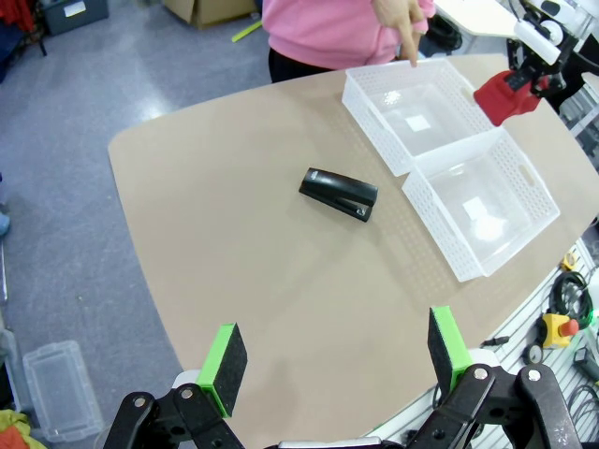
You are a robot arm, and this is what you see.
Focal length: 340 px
**Question:** Can u tell how long the black stapler at (350, 195) is
Answer in centimetres.
**Answer:** It measures roughly 10.9 cm.

**Question:** Give me the range from the camera to the black stapler at (350, 195). Answer in centimetres.
**Answer:** 49.6 cm, roughly.

